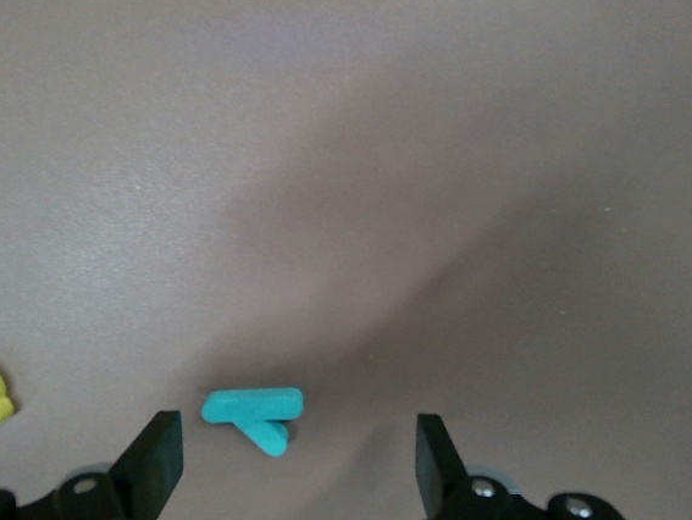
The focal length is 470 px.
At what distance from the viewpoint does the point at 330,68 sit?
0.16 m

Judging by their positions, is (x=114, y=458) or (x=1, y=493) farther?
(x=114, y=458)

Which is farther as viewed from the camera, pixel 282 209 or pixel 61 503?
pixel 282 209

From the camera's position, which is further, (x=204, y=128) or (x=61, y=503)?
(x=204, y=128)

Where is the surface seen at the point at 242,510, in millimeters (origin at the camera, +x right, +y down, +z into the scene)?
(-39, 94, 176)

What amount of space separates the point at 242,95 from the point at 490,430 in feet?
0.49

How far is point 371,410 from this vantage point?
0.17 metres

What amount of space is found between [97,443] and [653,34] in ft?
0.80

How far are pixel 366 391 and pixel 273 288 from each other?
0.166 feet

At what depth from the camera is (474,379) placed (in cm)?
17.4

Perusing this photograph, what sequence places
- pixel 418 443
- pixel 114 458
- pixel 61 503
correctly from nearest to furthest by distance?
pixel 61 503, pixel 418 443, pixel 114 458

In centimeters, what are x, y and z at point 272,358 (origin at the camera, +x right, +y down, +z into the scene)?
(-2.6, 3.5, 16.9)

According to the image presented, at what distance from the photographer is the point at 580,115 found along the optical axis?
164mm

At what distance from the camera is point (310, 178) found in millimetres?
162

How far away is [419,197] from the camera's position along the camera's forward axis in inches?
6.49

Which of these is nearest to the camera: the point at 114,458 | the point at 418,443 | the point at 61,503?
the point at 61,503

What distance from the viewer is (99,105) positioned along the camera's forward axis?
0.509ft

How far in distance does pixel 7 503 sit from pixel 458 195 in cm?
15.1

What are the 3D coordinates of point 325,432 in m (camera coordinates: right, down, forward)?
(-0.008, 0.064, 0.174)

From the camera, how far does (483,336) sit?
0.566 feet

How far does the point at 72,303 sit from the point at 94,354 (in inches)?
0.78

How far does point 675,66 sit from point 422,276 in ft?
0.37

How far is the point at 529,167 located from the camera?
16.6cm
